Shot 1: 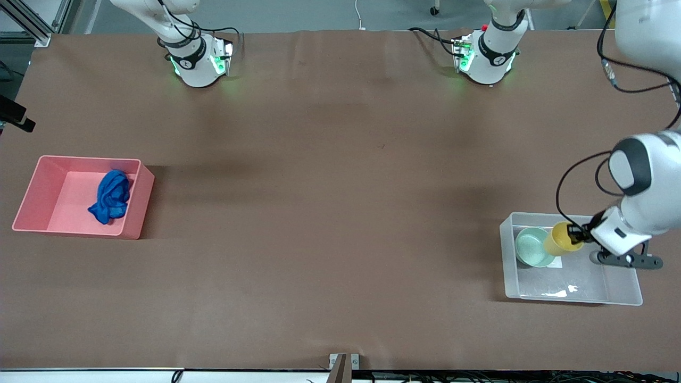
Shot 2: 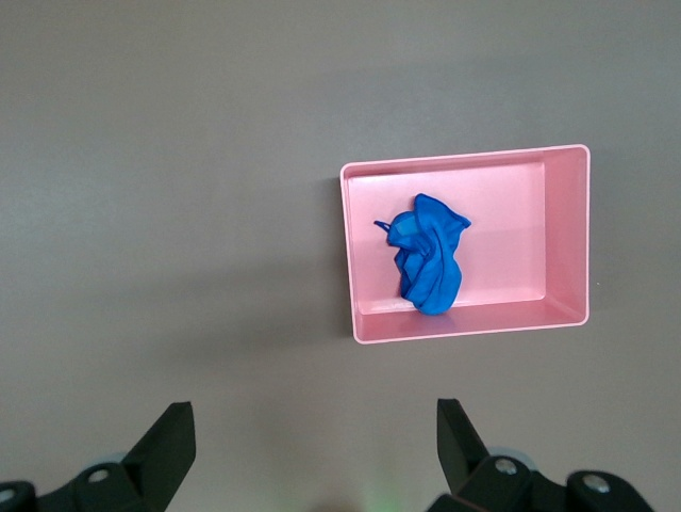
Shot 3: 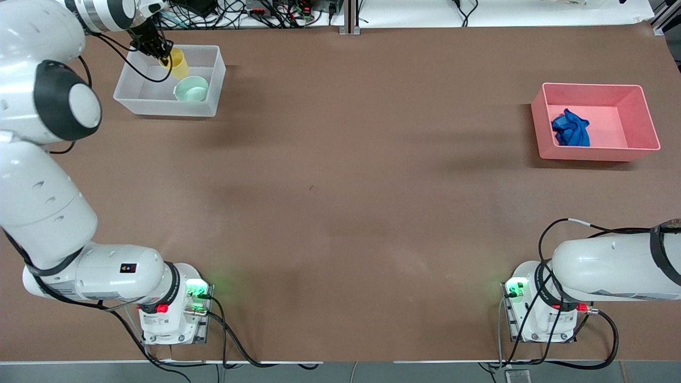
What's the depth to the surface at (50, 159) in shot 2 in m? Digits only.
0.621
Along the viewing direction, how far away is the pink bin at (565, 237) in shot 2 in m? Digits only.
0.589
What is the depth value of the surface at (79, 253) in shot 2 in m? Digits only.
0.644
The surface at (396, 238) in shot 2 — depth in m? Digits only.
0.626
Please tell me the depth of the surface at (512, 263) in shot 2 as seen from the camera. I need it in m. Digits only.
0.641
